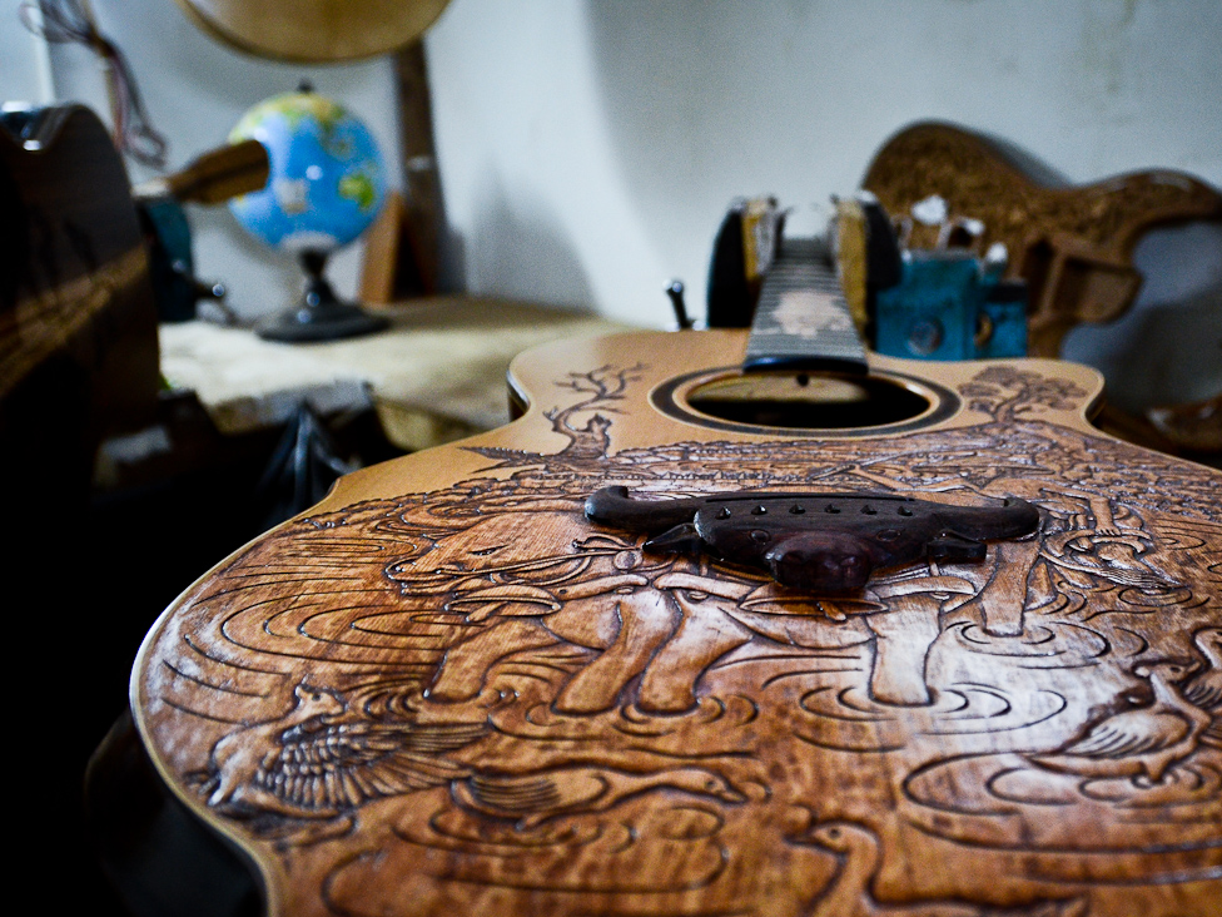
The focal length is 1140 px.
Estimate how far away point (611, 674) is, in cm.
36.8
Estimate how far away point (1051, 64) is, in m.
0.922
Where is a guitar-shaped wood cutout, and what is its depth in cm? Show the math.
Pixel: (1038, 222)
Edge pixels: (867, 167), (1218, 218)
Apparent size = √((1218 − 867)² + (218 − 167)²) = 355 px
Real size ≈ 28.4 cm
Depth = focal length × real size ÷ apparent size = 1140 × 28.4 ÷ 355 = 91.2 cm
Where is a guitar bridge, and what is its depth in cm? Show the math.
Pixel: (814, 531)
Edge pixels: (585, 514), (1031, 531)
Apparent size = √((1031 − 585)² + (531 − 514)²) = 446 px
Real size ≈ 16.5 cm
Depth = focal length × real size ÷ apparent size = 1140 × 16.5 ÷ 446 = 42.2 cm
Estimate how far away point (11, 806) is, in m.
0.617
